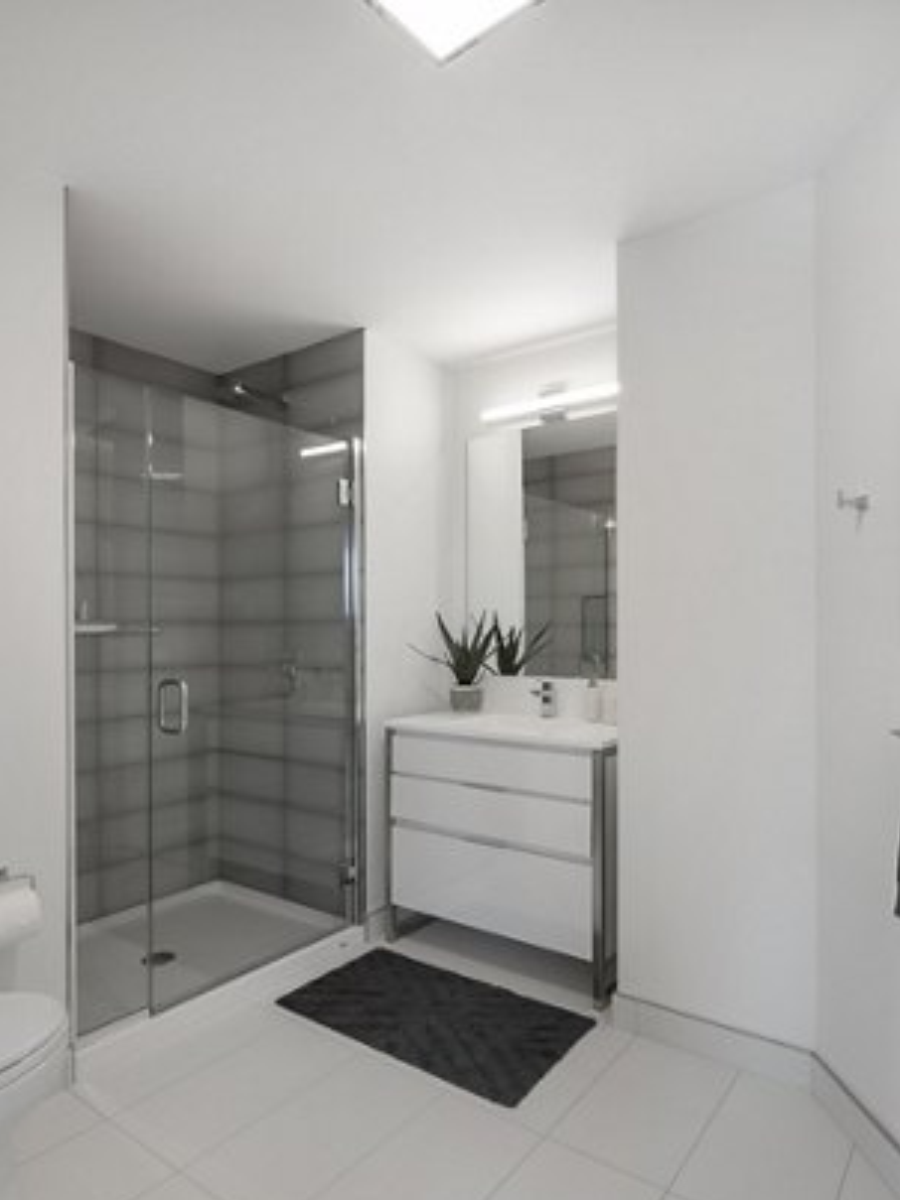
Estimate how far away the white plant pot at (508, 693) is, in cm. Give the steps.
Opposite edges: (483, 700), (539, 700)
Physical size ~ 24.5 cm
Apparent size = 539 - 483 = 56 px
Focal length ~ 700 px
Distance from the camera = focal length * physical size / apparent size = 700 * 24.5 / 56 = 306.2 cm
